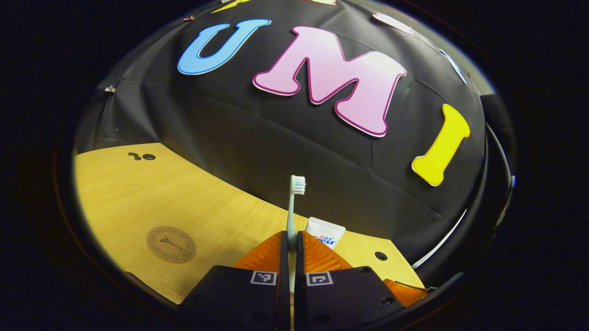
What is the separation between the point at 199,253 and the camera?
0.173 m

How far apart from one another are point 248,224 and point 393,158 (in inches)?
16.85

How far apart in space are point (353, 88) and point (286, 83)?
0.165 m

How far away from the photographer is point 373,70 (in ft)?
0.866

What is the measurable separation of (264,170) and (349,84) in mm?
347

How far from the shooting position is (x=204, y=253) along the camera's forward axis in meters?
0.178

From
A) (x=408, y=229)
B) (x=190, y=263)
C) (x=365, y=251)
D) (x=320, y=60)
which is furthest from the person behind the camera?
(x=408, y=229)

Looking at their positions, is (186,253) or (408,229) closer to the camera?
(186,253)

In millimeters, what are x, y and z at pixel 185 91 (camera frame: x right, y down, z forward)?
(-368, -299, 327)

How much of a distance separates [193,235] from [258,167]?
269 mm

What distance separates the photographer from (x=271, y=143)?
0.374 meters

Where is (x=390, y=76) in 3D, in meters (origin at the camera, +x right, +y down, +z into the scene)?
(0.270, -0.296, 0.261)

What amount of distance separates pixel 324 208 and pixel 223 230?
29.2cm

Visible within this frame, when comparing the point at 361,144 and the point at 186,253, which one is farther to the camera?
the point at 361,144

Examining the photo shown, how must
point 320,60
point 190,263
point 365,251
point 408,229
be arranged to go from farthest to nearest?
point 408,229 > point 365,251 > point 320,60 > point 190,263

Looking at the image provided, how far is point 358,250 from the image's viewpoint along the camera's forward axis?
0.342 metres

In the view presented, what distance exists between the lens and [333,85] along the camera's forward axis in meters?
0.295

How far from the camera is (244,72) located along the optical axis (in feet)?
0.977

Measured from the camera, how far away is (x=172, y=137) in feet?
1.361

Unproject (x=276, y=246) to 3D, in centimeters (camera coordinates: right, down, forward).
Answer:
(-1.5, 7.2, 10.6)

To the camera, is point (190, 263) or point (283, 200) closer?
point (190, 263)

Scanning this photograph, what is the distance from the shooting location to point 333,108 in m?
0.321

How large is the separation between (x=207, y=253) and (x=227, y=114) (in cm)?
38.2
